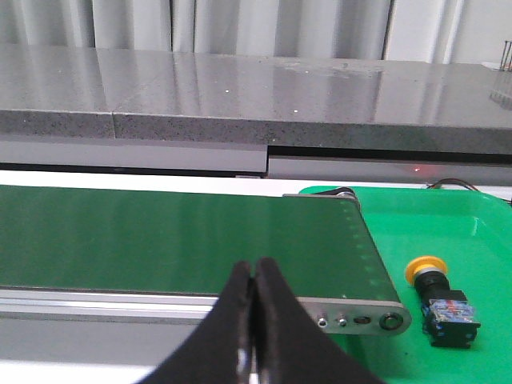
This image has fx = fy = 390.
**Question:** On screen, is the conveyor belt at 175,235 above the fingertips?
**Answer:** yes

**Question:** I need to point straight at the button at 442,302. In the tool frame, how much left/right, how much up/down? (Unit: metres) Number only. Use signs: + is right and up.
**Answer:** +0.152, -0.137

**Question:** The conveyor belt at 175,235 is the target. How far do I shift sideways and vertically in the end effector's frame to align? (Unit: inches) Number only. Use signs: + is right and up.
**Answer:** -2.8, -3.5

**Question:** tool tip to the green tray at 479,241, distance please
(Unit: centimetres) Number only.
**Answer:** 44.4

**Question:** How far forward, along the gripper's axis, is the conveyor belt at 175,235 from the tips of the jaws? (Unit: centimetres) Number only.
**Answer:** 20.0

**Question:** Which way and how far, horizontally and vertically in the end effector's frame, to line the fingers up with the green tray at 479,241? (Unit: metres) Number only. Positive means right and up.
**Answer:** +0.262, -0.159

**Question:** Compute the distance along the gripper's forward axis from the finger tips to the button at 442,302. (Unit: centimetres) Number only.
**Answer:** 17.6

